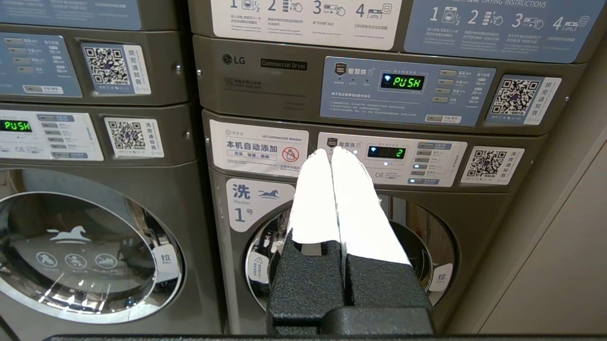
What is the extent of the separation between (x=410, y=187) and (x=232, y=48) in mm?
423

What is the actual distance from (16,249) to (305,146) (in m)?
0.789

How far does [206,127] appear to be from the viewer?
60.2 centimetres

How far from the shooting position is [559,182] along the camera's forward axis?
646 millimetres

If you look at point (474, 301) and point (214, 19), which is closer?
point (214, 19)

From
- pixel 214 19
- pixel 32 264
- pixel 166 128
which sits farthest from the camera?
pixel 32 264

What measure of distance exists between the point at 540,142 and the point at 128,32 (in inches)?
30.19

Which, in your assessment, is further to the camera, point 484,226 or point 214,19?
point 484,226

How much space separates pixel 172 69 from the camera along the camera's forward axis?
1.823ft

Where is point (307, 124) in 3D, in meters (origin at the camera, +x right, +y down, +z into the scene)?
(0.003, -0.084, 0.559)

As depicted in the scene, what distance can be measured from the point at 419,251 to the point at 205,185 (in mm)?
541

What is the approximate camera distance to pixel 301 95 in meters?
0.530

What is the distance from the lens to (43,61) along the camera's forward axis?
51.8cm

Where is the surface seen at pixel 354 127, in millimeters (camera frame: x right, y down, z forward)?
(88, -78, 558)

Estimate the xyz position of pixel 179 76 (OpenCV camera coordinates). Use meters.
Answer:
(-0.232, -0.174, 0.568)

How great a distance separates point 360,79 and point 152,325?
92.9 cm

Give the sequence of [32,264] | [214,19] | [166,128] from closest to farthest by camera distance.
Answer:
[214,19], [166,128], [32,264]

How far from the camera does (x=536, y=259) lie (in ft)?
2.473

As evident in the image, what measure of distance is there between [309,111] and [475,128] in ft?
0.990

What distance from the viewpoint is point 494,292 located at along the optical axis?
832mm

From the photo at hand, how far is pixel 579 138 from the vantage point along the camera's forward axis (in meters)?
0.597

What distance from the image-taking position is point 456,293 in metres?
0.843

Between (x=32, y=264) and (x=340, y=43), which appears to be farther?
(x=32, y=264)
